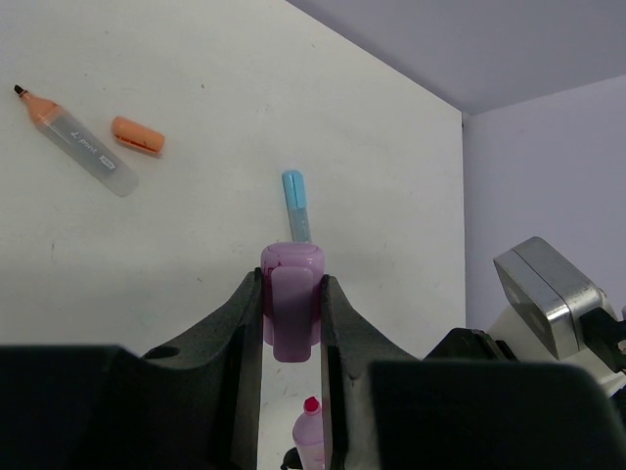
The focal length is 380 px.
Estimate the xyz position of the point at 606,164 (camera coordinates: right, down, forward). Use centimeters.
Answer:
(53.1, -13.0, 68.0)

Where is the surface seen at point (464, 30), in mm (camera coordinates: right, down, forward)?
(220, -297, 546)

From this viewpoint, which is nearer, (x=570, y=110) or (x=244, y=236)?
(x=244, y=236)

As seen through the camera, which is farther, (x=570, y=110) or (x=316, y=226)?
(x=570, y=110)

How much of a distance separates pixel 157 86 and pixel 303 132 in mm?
186

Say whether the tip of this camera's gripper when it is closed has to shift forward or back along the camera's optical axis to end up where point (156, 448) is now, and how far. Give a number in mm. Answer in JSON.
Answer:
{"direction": "back", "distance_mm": 97}

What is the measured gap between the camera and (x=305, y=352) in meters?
0.15

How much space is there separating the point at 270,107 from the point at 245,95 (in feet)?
0.12

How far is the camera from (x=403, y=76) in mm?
654

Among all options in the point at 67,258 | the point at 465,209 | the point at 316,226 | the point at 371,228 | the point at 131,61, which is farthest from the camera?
the point at 465,209

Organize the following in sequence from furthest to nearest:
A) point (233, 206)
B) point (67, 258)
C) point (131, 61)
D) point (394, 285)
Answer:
point (394, 285)
point (233, 206)
point (131, 61)
point (67, 258)

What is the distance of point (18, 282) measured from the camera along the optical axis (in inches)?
10.86

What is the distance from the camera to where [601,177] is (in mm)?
685

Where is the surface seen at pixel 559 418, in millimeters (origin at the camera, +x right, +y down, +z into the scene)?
(20, 15, 31)

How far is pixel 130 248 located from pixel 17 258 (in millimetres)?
80

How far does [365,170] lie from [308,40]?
0.19 m

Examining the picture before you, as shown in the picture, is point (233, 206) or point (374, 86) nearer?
point (233, 206)

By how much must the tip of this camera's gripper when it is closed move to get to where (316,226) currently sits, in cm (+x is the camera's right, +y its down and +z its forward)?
(1.2, -3.2, 34.4)

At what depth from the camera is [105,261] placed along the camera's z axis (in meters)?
0.32

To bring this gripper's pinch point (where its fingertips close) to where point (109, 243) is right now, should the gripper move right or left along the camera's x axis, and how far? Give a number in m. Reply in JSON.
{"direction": "left", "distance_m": 0.164}

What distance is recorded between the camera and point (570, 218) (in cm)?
71.7

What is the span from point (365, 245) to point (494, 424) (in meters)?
0.54

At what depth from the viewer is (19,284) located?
0.907 ft

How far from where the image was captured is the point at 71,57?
0.30 meters

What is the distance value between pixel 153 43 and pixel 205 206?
6.17 inches

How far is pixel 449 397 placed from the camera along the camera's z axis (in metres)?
0.03

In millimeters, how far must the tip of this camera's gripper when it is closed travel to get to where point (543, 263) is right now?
108
